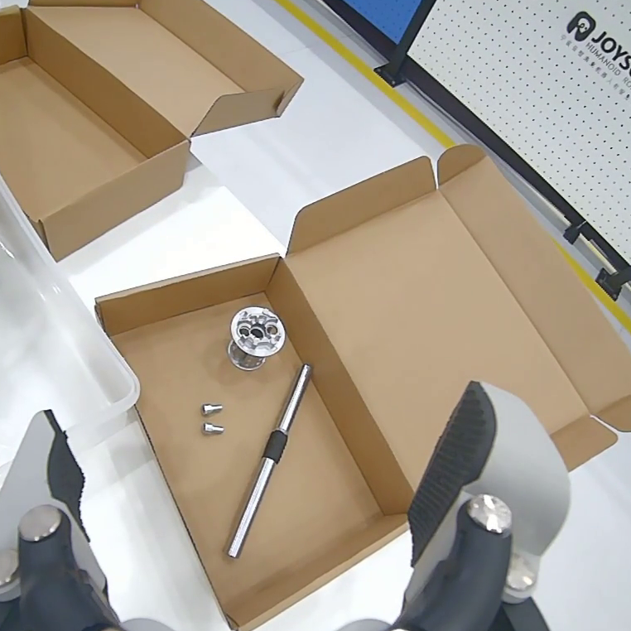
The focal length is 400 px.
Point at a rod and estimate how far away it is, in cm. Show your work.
Position in the image: (276, 444)
Edges: (233, 557), (306, 363)
Apparent size = √((306 − 233)² + (557 − 363)²) = 207 px
True size ≈ 21.2 cm
Distance from the camera = focal length × true size ÷ apparent size = 400 × 21.2 ÷ 207 = 41.0 cm
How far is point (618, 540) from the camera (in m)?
1.214
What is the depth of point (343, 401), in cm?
43.5
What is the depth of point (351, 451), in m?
0.443
